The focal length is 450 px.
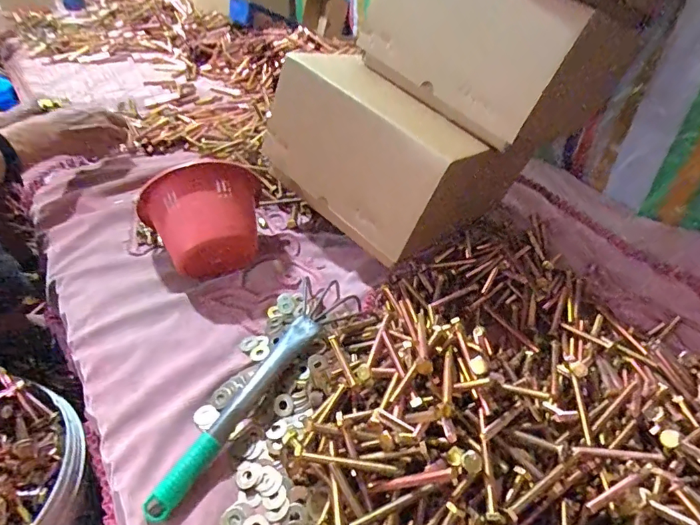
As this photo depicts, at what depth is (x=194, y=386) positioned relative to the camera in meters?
0.542

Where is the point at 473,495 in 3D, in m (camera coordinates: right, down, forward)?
(0.116, 0.219, 0.422)

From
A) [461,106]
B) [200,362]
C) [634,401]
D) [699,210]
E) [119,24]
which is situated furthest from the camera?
[119,24]

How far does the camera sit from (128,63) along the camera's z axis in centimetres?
128.3

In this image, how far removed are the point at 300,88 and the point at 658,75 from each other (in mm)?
653

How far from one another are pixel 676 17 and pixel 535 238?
1.413 ft

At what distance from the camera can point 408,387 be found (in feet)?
1.539

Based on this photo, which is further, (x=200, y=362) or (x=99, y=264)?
(x=99, y=264)

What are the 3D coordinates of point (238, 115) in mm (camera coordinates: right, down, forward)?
(-278, -366, 1115)

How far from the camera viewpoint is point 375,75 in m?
0.688

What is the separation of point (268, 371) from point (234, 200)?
264 millimetres

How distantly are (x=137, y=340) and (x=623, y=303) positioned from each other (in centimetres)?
72.7

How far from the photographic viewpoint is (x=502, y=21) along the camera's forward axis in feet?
1.829

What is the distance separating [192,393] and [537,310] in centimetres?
47.2

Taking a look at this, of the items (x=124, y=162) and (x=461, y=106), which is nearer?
(x=461, y=106)

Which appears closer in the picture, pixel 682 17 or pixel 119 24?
pixel 682 17

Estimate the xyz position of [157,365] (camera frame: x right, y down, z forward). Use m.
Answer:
(-0.241, 0.129, 0.564)

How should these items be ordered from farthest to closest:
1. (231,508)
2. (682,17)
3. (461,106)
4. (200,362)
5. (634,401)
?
(682,17) → (461,106) → (200,362) → (634,401) → (231,508)

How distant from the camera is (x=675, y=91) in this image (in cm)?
79.2

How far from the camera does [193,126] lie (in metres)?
0.984

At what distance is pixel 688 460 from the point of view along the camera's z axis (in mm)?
449

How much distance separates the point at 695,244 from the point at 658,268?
0.122m

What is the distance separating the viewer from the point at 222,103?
1151 mm
